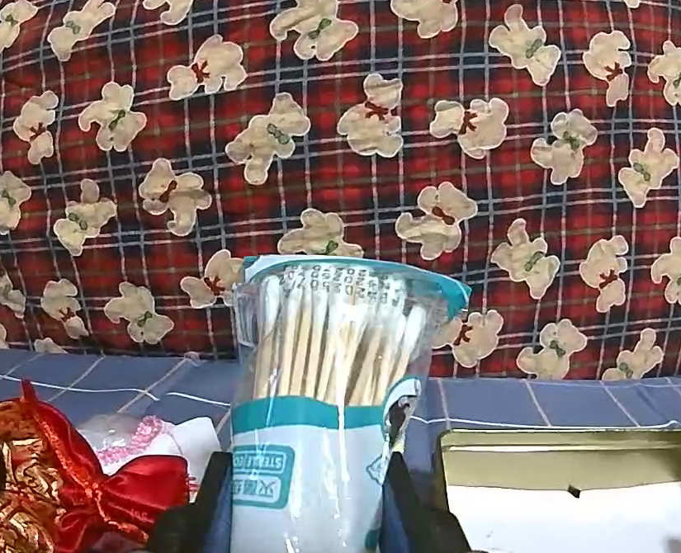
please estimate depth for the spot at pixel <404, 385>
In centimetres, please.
Depth: 11.9 cm.
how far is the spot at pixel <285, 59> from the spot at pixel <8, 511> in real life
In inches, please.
Best guess: 16.3 in.
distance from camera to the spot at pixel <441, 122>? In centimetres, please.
Maybe 44.3 cm.
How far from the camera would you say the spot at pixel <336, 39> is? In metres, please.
Estimated at 0.423 m.
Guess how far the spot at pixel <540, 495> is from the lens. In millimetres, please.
Close to 272 mm.
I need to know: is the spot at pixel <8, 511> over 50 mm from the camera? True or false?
True
